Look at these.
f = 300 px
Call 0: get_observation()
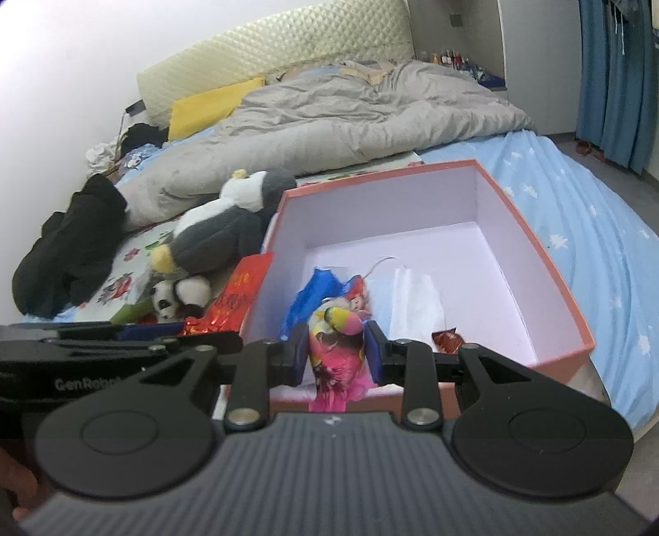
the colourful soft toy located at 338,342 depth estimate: 13 cm
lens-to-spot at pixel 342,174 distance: 70 cm
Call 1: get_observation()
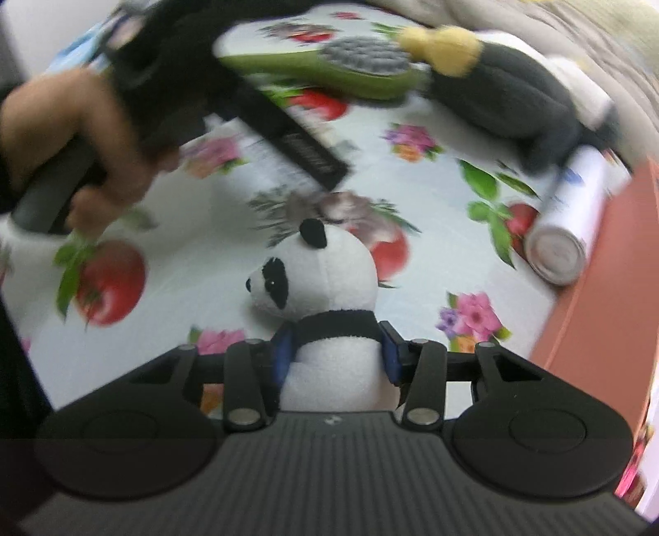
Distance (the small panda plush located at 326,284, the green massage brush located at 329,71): 26 cm
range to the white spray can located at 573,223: 19 cm
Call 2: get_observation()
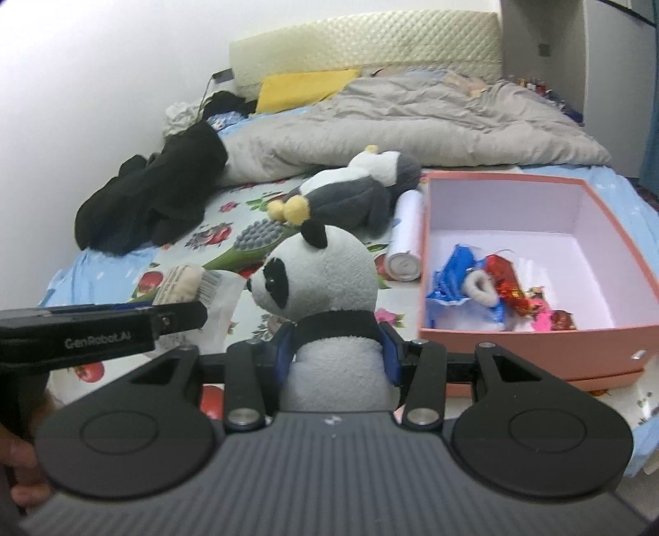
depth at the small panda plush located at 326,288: 12 cm
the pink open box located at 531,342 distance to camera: 22 cm
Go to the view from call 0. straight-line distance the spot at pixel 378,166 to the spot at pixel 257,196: 31 cm
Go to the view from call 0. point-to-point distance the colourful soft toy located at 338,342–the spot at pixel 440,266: 35 cm
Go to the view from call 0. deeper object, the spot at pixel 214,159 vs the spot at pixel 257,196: the spot at pixel 214,159
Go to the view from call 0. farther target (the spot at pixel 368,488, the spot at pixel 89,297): the spot at pixel 89,297
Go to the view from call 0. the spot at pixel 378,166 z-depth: 70 cm
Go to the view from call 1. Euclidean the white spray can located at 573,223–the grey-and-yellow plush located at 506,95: 12 cm
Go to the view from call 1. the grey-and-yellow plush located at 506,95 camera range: 21 cm
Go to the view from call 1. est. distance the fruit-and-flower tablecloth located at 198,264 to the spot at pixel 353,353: 14 cm
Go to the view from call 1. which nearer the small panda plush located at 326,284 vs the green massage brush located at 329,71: the small panda plush
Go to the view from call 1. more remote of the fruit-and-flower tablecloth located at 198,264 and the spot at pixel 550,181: the spot at pixel 550,181
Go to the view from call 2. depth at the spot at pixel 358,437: 5 cm
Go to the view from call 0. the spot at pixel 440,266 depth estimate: 44 cm
